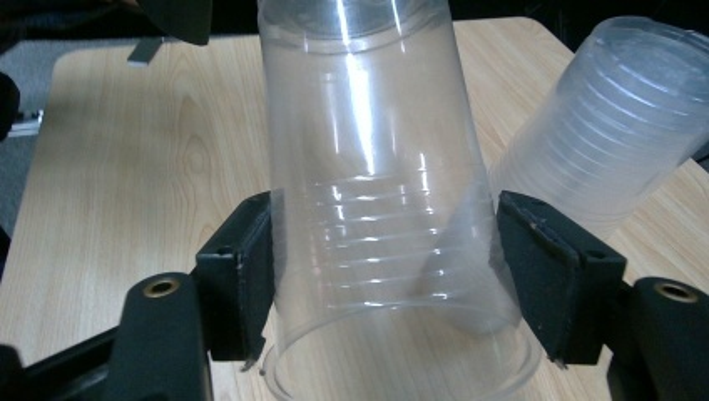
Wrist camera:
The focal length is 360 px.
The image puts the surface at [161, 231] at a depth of 10.4 inches.
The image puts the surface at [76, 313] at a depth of 8.8 inches.
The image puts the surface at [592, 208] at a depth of 5.5 inches.
